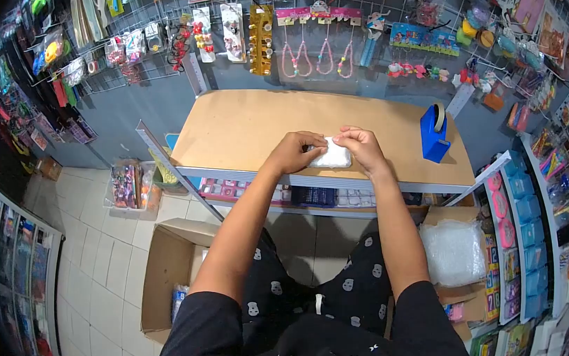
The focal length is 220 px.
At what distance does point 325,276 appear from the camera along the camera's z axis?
1.014m

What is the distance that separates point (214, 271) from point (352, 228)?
0.903 metres

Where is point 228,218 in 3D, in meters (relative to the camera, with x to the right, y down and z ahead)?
(-0.104, 0.076, 0.385)

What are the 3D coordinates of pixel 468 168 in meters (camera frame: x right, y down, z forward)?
(0.542, -0.022, 0.460)

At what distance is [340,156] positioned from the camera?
48.2 cm

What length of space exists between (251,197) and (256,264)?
0.954ft

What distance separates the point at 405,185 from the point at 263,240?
45.4 cm

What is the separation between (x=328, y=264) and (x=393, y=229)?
797mm

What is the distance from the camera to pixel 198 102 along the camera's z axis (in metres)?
0.613

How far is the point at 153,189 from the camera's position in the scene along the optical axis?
3.910 ft

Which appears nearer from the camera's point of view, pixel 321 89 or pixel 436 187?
pixel 436 187

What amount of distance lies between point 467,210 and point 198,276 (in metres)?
1.242

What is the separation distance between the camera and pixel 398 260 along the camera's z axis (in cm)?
34.8

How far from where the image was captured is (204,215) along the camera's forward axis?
1.232 m

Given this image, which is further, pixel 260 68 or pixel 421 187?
pixel 260 68

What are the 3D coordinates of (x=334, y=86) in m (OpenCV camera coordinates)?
(0.153, -0.284, 0.616)

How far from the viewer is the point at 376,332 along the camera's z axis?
38.0cm

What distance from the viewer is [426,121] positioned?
522 mm

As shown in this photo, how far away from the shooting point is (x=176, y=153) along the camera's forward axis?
0.533 m

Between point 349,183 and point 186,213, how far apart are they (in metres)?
1.005
